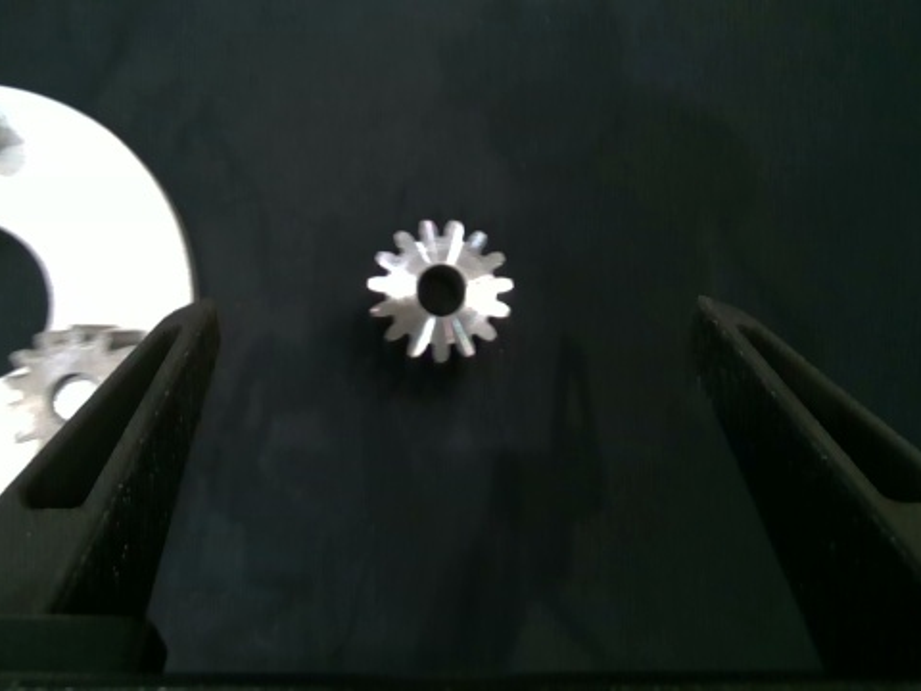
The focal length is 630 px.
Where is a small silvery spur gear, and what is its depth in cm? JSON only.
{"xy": [440, 286], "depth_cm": 18.7}
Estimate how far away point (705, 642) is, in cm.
21.4
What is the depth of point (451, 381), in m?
0.210
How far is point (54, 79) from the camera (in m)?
0.203
